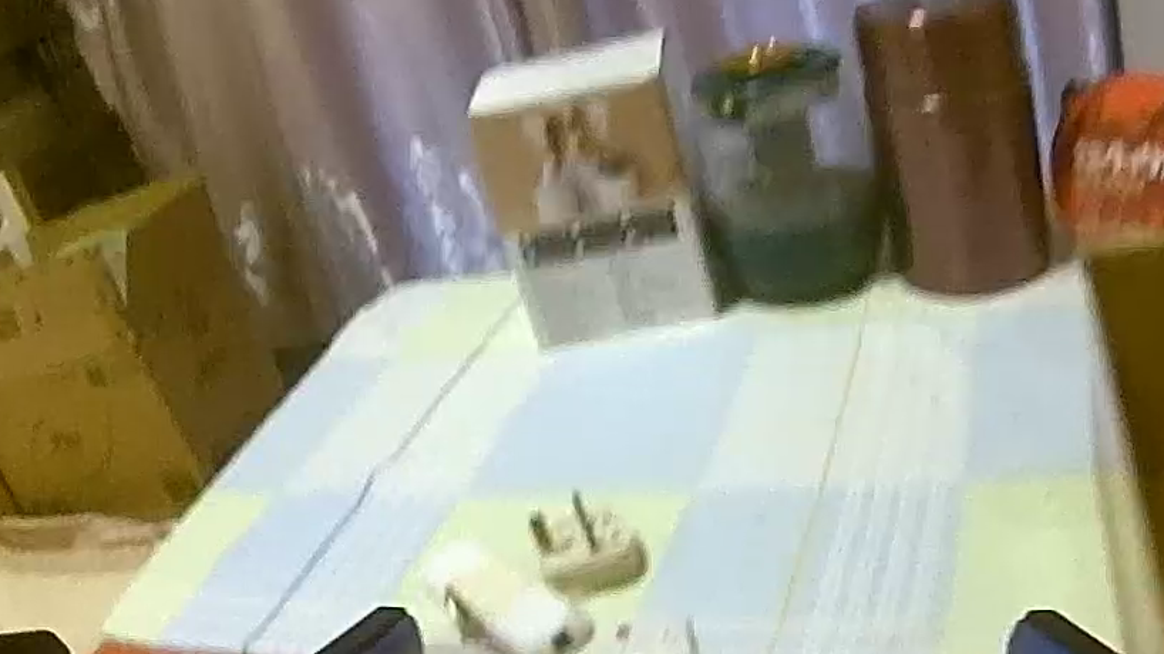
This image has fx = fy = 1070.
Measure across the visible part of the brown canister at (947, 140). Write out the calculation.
Real span ~ 10.4 cm
Opposite edges: (880, 152), (1034, 125)
Apparent span = sqrt((1034 - 880)**2 + (152 - 125)**2) = 156 px
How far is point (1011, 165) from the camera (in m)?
0.67
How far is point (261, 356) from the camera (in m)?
1.46
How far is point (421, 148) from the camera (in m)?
1.80
